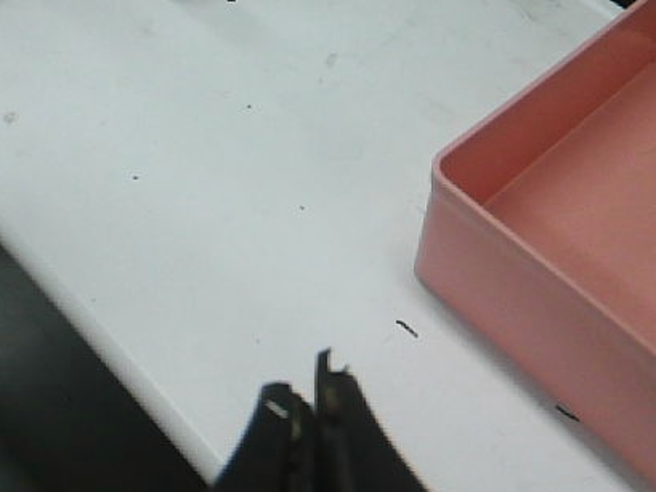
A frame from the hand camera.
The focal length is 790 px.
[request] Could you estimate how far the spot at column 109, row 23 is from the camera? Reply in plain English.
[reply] 56.0 centimeters or so.
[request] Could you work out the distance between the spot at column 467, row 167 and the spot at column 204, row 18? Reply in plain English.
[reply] About 25.0 centimeters apart.
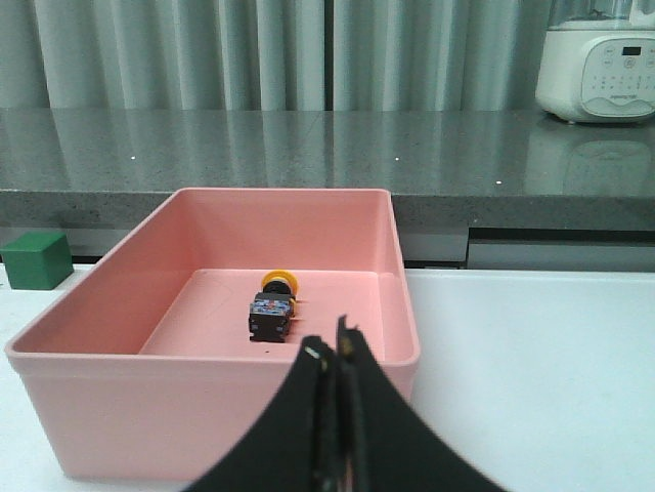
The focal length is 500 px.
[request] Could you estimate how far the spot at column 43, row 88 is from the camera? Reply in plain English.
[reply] 123.9 centimeters or so.
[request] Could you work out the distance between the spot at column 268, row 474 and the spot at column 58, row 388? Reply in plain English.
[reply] About 27.8 centimeters apart.
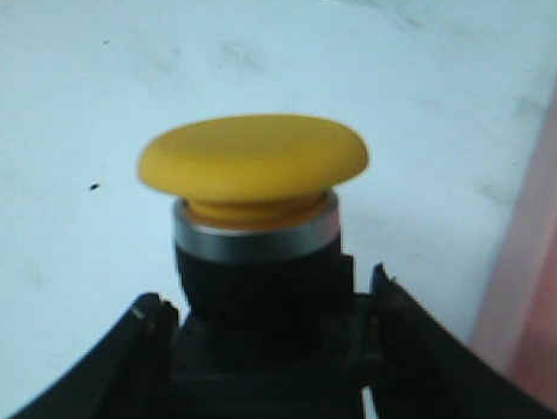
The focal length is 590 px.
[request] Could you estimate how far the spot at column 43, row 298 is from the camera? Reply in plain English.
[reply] 38.1 centimeters or so.
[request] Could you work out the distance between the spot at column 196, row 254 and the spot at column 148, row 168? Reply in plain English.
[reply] About 1.6 centimeters apart.
